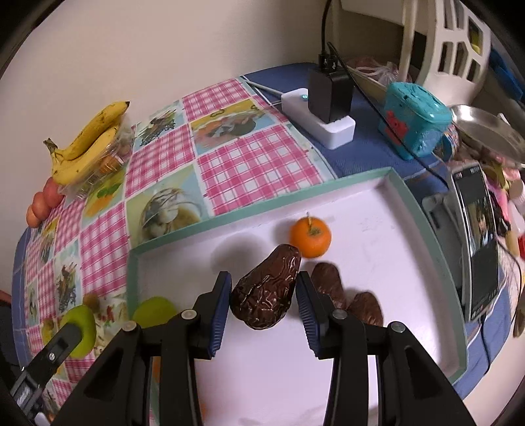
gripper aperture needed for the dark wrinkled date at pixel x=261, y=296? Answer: Something like 0.030 m.
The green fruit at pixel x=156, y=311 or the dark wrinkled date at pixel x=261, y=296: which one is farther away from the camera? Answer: My answer is the green fruit.
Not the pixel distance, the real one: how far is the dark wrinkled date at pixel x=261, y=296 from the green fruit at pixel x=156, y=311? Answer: About 0.102 m.
